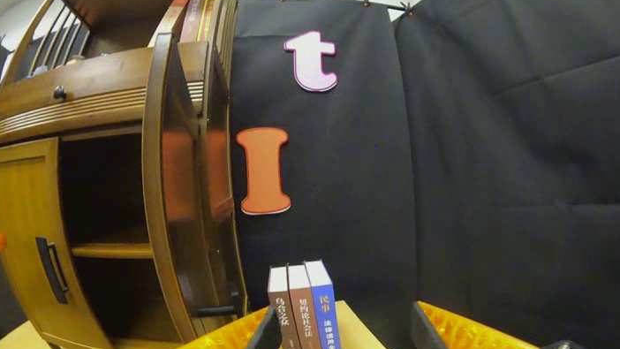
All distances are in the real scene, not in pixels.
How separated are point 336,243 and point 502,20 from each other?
3.393ft

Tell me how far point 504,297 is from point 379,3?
4.972ft

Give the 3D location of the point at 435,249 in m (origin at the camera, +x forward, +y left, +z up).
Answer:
(0.926, -0.454, -0.312)

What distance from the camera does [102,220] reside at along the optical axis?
706mm

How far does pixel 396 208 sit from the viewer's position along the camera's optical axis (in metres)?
1.020

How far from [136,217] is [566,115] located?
48.51 inches

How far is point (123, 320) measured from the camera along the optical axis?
0.617m

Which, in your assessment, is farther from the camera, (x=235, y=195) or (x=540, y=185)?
(x=235, y=195)

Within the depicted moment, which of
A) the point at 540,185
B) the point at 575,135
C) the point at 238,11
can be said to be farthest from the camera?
the point at 238,11

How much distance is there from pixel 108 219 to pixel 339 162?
2.690 feet

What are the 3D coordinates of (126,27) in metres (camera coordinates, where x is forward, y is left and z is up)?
(0.735, 0.682, 0.597)

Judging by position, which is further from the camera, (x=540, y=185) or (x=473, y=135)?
(x=473, y=135)

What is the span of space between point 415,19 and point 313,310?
133.6 centimetres

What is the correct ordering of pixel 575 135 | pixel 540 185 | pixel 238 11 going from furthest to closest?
1. pixel 238 11
2. pixel 540 185
3. pixel 575 135

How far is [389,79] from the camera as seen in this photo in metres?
1.067

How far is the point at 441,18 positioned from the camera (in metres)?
0.888

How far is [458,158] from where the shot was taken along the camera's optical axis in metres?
0.853

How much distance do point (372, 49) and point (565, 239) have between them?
3.483ft

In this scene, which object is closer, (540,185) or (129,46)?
(540,185)

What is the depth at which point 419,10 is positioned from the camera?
101.5cm

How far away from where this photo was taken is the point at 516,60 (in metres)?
0.587

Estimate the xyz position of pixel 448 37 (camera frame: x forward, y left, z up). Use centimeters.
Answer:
(87.2, -51.4, 60.0)

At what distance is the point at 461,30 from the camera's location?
0.786 m
